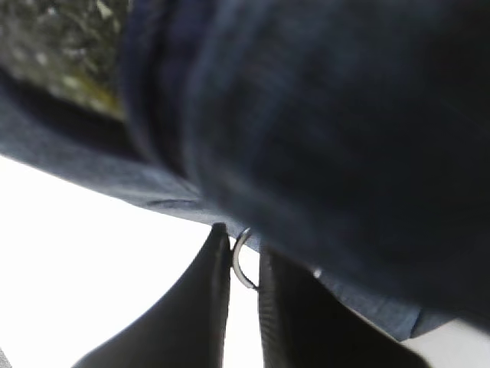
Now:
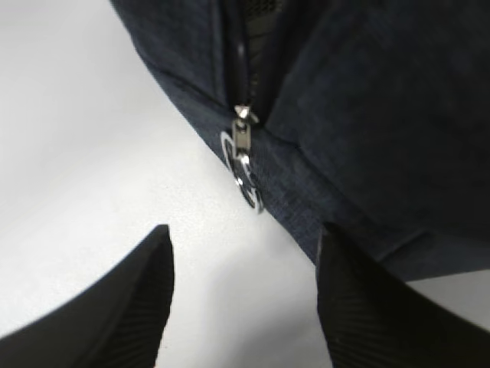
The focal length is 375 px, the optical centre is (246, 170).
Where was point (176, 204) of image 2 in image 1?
hidden
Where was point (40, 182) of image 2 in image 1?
[87, 282]
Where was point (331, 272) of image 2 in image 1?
on the gripper
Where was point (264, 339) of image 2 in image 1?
out of view
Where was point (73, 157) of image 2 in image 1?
[109, 251]
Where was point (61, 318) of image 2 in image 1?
on the gripper
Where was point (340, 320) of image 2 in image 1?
on the gripper
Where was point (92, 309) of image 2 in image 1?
on the gripper
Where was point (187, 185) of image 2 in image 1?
hidden
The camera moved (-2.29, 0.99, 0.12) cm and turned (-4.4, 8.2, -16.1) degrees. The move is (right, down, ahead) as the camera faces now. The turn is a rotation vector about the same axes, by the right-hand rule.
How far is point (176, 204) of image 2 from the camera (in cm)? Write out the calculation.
Same point in image 1: hidden, so can't triangulate
Estimated depth ~ 19.3 cm
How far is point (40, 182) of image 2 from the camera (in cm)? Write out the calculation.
Same point in image 1: (87, 282)
Lens distortion: small
Corrected for the turn = (87, 282) rotated by (4.4, -8.2, 16.1) degrees = (0, 200)
Disparity in x = 0 - 40 = -40 px
Pixels from centre = 0 - 246 = -246 px
Depth = (focal length * move right - pixels from centre * move ahead) / disparity = (375 * (-2.29) - (-246) * 0.12) / (-40) = (-858.75 - (-29.52)) / (-40) = -829.23 / (-40) = 20.7 cm
